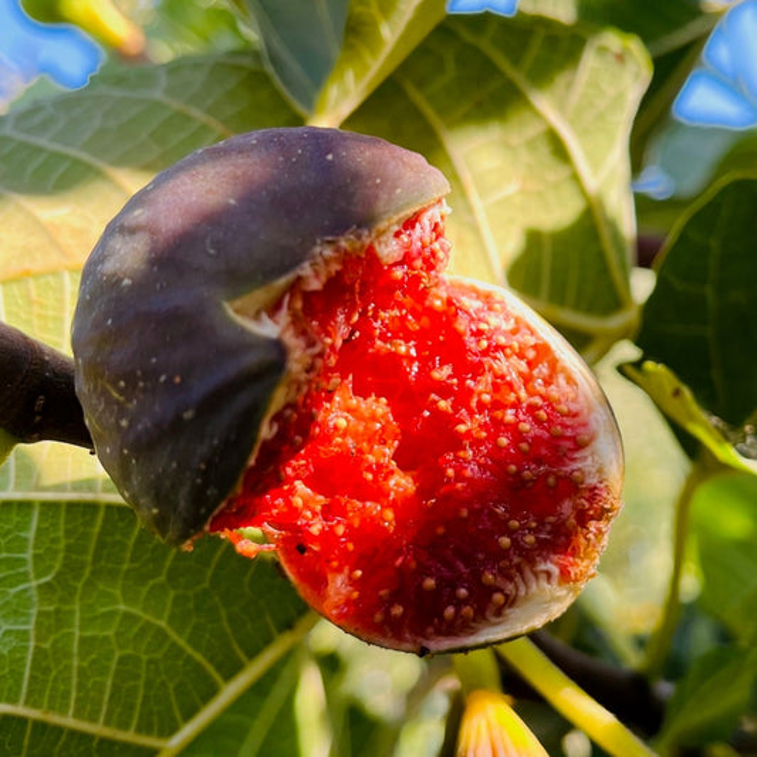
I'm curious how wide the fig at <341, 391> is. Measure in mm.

56 millimeters

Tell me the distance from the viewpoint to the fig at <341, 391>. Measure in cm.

13.8 centimeters

